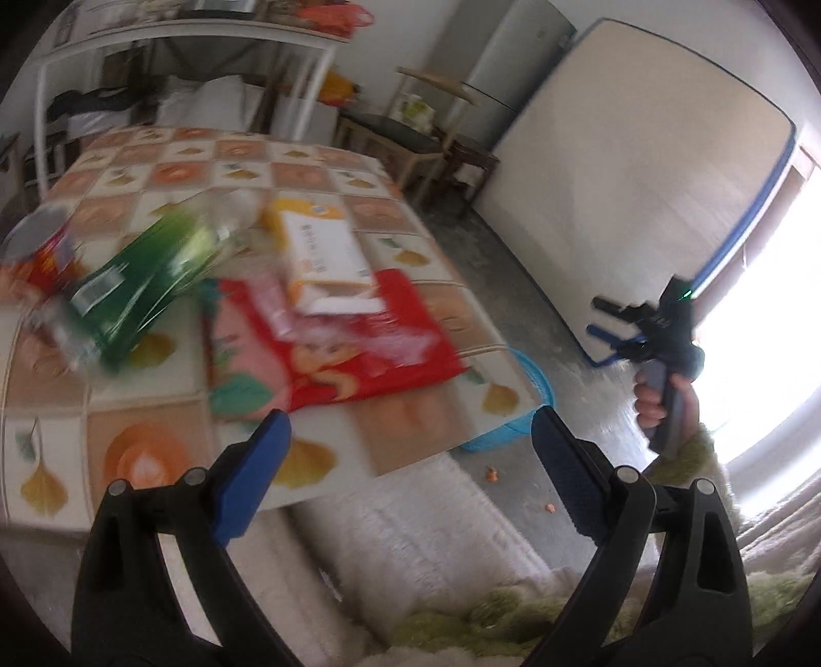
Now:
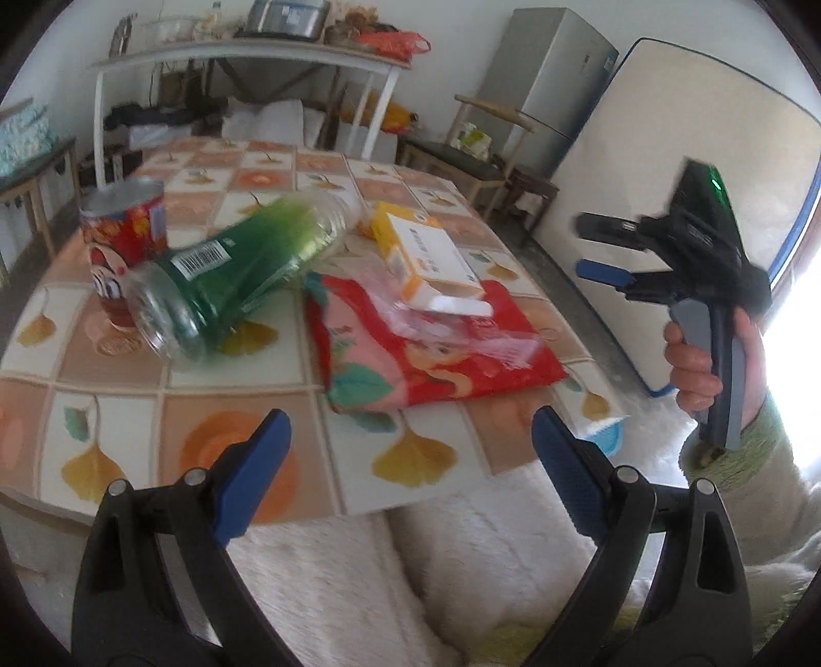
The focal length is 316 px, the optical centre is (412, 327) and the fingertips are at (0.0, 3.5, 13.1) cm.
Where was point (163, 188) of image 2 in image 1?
[72, 208]
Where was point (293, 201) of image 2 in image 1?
[183, 212]
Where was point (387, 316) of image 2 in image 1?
[272, 321]
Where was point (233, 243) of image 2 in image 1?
[128, 266]
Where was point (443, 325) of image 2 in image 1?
[327, 326]
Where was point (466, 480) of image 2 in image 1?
[350, 480]
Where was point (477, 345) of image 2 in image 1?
[367, 343]
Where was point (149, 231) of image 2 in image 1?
[54, 266]
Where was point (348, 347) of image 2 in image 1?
[235, 356]
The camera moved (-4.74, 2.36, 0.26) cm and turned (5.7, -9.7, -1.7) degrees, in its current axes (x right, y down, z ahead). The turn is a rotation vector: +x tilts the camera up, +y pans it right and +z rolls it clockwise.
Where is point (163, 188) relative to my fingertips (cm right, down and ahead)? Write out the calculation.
Same point in image 1: (72, 208)
Lens distortion: too large to triangulate
Depth ≈ 14.2 cm
Right of the camera ≈ -16.2 cm
Down from the camera ≈ -9.1 cm
Offset = (right, down, depth) − fingertips = (-16.2, -9.1, 14.2) − (0.0, 3.5, 13.1) = (-16.2, -12.6, 1.1) cm
Between the fingers? no
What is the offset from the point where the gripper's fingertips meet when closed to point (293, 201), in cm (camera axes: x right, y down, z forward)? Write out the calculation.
Same point in image 1: (183, 212)
Lens distortion: too large to triangulate
Depth ≈ 21.5 cm
Right of the camera ≈ -9.0 cm
Down from the camera ≈ -9.5 cm
Offset = (right, down, depth) − fingertips = (-9.0, -9.5, 21.5) − (0.0, 3.5, 13.1) = (-9.0, -13.0, 8.4) cm
Between the fingers? no
